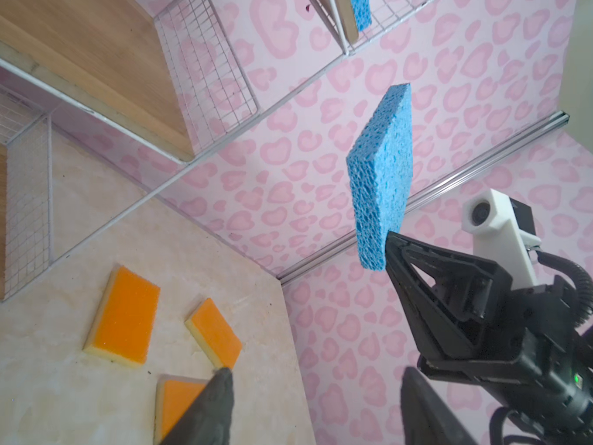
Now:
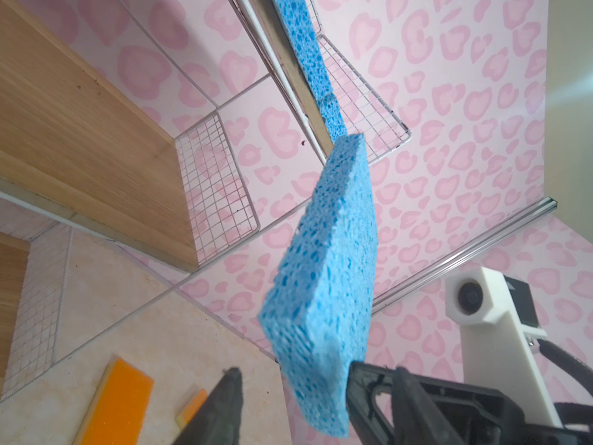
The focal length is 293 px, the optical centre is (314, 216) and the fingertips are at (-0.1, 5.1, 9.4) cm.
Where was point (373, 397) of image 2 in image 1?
[403, 252]
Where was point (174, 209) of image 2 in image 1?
[163, 95]
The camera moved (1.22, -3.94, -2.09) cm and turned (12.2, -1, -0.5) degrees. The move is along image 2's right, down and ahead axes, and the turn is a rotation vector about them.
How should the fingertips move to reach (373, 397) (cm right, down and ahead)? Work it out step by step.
In image 1: (403, 252)
Lens distortion: small, but non-square pixels can throw off triangulation
Estimated depth ≈ 12.8 cm
Right of the camera ≈ 2.6 cm
Down from the camera ≈ 7.4 cm
From the fingertips = (right, down, depth) − fingertips = (2.6, 7.4, 12.8) − (-0.1, 5.1, 9.4) = (2.7, 2.3, 3.4) cm
Is that point where the fingertips would close? no
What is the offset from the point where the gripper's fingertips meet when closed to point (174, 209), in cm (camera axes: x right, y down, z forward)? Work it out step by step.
In image 1: (163, 95)
Lens distortion: small, but non-square pixels can throw off triangulation
Estimated depth ≈ 29.1 cm
Right of the camera = (x − centre x) × depth / focal length = (174 − 314) × 29.1 / 293 = -13.9 cm
Down from the camera = (y − centre y) × depth / focal length = (209 − 216) × 29.1 / 293 = -0.7 cm
From the fingertips = (right, down, depth) − fingertips = (-13.9, -0.7, 29.1) − (-0.1, 5.1, 9.4) = (-13.8, -5.8, 19.7) cm
Is that point where the fingertips would close? no
